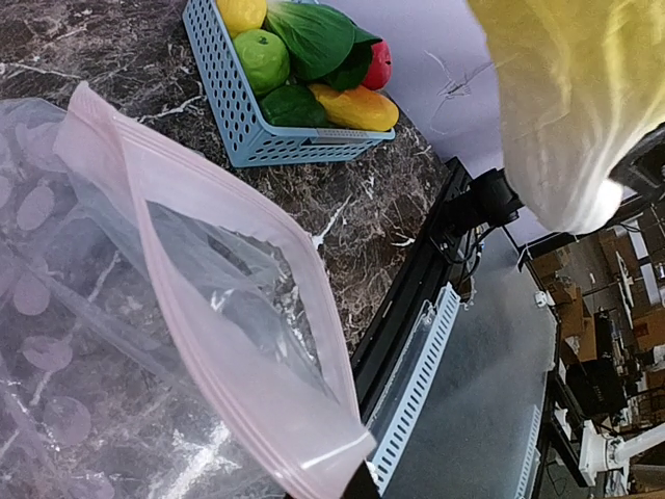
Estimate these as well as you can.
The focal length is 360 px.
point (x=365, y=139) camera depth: 397 mm
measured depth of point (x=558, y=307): 2823 mm
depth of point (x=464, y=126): 696 mm
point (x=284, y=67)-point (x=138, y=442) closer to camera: point (x=138, y=442)
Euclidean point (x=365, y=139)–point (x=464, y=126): 418 mm
